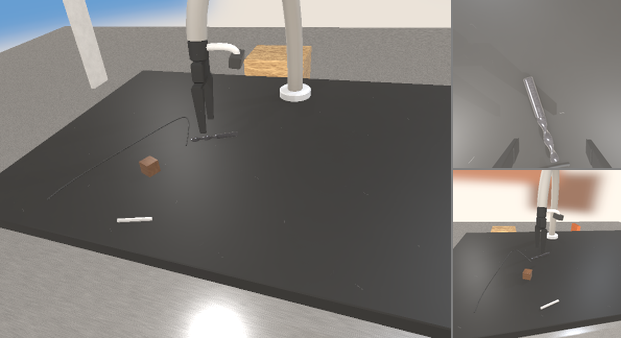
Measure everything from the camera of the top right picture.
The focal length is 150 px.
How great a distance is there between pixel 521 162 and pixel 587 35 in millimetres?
190

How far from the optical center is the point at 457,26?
0.188 meters

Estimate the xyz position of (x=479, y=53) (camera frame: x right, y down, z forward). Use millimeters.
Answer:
(-72, -38, 190)

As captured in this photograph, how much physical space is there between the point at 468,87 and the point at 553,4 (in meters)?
0.148

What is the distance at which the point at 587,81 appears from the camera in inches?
7.30

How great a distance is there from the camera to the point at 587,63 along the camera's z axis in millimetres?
183

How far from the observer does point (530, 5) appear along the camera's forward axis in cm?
17.9

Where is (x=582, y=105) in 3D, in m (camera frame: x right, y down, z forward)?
(0.060, 0.028, 0.190)

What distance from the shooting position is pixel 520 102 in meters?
0.194

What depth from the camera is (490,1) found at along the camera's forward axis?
18.2 cm

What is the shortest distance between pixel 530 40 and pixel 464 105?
12.0 cm

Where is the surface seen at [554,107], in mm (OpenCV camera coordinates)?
(23, 31, 192)

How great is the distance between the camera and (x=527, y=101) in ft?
0.635

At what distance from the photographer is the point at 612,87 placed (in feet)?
0.605

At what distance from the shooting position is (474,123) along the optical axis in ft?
0.662

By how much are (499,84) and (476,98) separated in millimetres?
36
